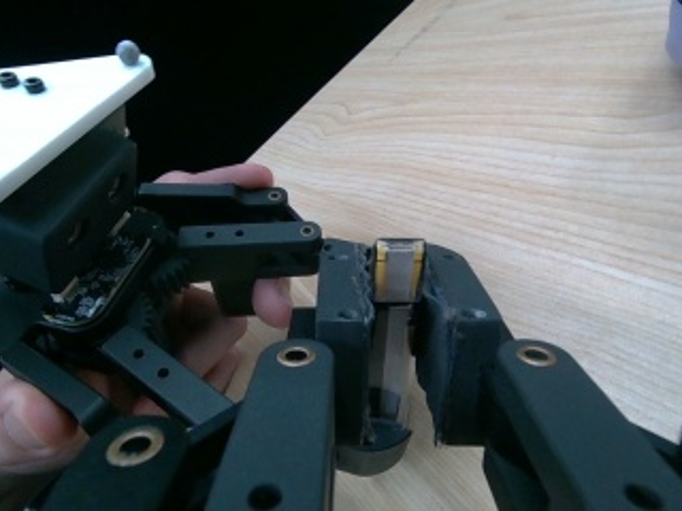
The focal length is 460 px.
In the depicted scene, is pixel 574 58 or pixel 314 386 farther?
pixel 574 58

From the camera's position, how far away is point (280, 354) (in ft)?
0.235

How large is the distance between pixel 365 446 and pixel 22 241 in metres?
0.097

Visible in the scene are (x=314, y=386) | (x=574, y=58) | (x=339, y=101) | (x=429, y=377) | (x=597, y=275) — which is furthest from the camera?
(x=339, y=101)

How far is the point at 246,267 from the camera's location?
0.164 metres

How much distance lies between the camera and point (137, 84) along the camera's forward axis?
0.400 ft

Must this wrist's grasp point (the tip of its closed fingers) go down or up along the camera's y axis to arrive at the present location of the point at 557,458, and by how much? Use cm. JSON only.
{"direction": "down", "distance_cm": 1.6}

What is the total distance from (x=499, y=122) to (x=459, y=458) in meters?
0.172

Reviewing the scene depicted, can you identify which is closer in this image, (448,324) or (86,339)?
(448,324)

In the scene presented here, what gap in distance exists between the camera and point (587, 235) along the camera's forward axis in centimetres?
16.3

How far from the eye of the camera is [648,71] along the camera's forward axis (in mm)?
200

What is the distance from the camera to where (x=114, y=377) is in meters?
0.144

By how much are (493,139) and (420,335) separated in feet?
0.549

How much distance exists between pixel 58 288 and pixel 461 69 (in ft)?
0.883

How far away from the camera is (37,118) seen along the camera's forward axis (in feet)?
0.362

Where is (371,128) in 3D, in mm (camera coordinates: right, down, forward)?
(21, -87, 317)

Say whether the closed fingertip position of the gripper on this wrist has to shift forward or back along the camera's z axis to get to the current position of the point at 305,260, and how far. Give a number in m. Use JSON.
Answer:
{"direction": "forward", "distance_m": 0.053}

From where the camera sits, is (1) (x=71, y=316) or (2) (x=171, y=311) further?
(2) (x=171, y=311)

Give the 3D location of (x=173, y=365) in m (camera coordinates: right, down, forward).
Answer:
(-0.046, 0.030, 0.127)

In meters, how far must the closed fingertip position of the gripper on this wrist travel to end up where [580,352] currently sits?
0.069

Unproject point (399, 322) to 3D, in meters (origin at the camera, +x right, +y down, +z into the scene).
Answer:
(0.012, 0.014, 0.098)

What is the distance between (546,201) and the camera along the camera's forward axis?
18.4cm

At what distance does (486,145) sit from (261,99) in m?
0.541

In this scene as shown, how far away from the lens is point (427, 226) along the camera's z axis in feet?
0.708

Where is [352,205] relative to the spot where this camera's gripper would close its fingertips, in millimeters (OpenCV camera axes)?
(-4, -35, 154)

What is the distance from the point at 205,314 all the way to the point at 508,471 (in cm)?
15.1

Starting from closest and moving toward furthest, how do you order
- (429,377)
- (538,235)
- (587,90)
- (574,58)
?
(429,377), (538,235), (587,90), (574,58)
